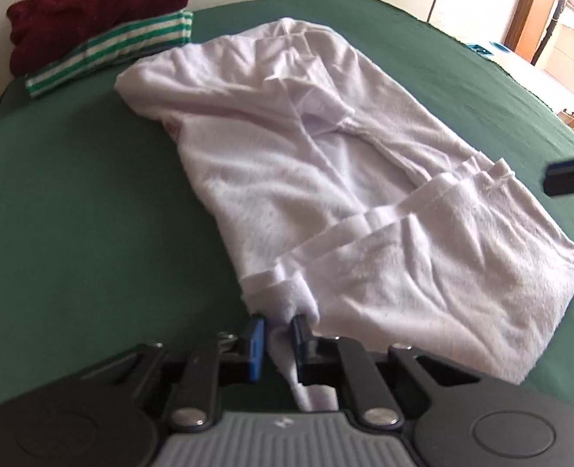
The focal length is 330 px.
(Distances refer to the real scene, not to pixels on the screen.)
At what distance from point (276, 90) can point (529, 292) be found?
0.230 m

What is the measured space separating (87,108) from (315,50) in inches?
10.60

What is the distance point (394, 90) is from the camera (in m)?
0.306

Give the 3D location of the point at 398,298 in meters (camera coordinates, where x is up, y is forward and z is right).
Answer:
(-0.034, 0.163, 0.058)

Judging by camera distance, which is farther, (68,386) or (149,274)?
(149,274)

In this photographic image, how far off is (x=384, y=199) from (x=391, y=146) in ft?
0.190

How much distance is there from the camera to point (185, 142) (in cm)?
23.5

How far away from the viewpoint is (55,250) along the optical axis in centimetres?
19.6

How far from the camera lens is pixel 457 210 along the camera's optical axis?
196mm

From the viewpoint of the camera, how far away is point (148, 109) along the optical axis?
27.5cm

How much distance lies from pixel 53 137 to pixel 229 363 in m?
0.322

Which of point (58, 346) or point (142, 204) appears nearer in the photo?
point (58, 346)

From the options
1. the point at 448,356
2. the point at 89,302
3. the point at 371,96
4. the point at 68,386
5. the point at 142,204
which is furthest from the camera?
the point at 371,96

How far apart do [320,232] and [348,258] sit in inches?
0.94

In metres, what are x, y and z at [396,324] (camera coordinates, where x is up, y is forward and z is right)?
(-0.045, 0.153, 0.055)

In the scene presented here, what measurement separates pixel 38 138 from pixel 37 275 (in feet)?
0.616

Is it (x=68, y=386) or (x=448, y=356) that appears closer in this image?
(x=68, y=386)

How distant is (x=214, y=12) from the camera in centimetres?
49.5

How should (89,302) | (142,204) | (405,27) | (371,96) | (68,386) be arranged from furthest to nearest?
(405,27), (371,96), (142,204), (89,302), (68,386)

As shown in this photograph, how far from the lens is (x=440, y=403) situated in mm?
60

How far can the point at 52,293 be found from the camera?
17.7 cm

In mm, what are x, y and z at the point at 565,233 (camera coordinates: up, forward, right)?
(2, 226, 261)

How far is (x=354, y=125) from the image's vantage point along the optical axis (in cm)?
27.0
